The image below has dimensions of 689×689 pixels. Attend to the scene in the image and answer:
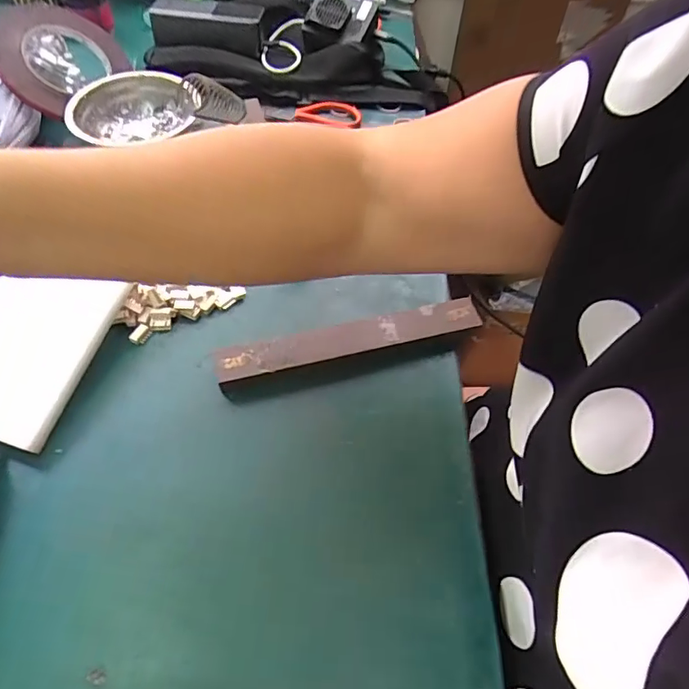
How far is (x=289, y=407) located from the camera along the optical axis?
36.7 cm

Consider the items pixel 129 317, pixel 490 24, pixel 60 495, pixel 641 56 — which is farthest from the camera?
pixel 490 24

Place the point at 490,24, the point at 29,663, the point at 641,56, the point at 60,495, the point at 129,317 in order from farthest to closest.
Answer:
the point at 490,24
the point at 129,317
the point at 60,495
the point at 29,663
the point at 641,56

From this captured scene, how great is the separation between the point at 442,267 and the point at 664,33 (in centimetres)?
14.5

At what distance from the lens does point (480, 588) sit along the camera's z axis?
0.991 ft

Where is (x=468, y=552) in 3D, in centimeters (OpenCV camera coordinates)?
(7.8, 13.1, 31.5)

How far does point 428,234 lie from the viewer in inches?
10.48

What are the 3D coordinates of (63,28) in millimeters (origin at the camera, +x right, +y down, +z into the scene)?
(-295, -332, 520)

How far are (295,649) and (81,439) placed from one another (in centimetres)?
20.0

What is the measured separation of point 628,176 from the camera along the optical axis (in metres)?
0.19

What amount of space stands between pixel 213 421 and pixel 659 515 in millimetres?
274

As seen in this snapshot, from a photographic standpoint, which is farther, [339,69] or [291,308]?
[339,69]

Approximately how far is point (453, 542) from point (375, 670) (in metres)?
0.09

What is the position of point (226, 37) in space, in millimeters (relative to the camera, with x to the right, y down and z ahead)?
(-133, -345, 556)

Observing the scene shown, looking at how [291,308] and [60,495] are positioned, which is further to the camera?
[291,308]

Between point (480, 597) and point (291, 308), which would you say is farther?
point (291, 308)

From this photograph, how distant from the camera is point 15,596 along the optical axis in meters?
0.29

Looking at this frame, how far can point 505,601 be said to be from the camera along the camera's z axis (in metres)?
0.33

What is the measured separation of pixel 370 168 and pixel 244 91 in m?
0.36

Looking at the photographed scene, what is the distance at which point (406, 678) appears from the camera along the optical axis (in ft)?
0.91

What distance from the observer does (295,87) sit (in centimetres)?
55.0

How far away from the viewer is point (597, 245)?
0.723ft

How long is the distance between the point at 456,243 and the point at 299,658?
0.806ft
